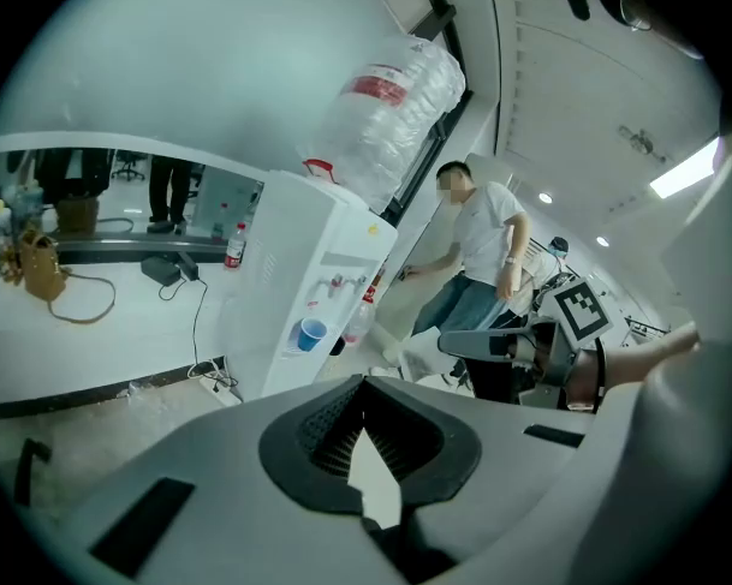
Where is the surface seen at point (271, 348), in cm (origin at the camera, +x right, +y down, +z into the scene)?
(-24.7, 14.8, 42.9)

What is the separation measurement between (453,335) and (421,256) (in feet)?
4.971

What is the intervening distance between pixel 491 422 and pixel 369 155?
457 mm

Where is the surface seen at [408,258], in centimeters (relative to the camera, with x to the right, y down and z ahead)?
(39.6, -31.7, 167.3)

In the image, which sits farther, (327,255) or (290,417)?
(327,255)

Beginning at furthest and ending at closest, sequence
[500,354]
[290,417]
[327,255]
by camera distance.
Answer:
1. [327,255]
2. [500,354]
3. [290,417]

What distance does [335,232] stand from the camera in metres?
0.326

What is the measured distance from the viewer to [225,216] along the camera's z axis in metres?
0.767

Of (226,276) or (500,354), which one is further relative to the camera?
(226,276)

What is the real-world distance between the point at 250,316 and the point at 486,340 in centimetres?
55.2

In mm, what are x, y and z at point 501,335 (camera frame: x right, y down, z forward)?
(146, 47, 168)

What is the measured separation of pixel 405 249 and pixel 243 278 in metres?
1.452

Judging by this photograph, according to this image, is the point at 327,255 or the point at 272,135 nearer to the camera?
the point at 327,255

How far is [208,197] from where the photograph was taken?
64.5cm

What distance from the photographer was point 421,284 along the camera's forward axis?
1.642 metres

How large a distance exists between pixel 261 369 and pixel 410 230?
160.1 cm

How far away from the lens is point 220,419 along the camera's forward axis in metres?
0.052

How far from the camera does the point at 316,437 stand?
0.216ft

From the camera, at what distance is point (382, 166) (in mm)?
366

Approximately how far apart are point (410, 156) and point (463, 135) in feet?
5.545

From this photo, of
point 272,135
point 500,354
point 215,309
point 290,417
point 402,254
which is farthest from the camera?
point 402,254

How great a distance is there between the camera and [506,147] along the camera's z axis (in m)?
1.917

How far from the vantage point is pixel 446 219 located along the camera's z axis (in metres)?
1.475
